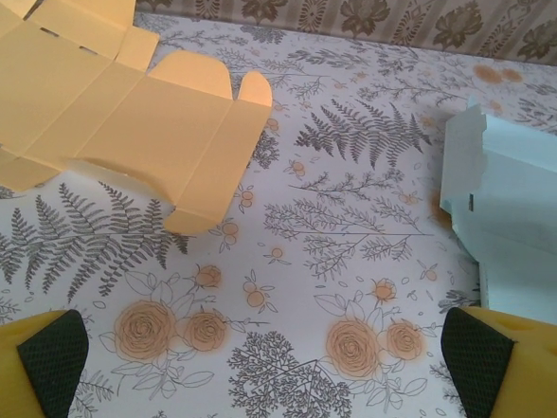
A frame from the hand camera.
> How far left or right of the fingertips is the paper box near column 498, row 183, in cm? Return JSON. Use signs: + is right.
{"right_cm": 25.2}
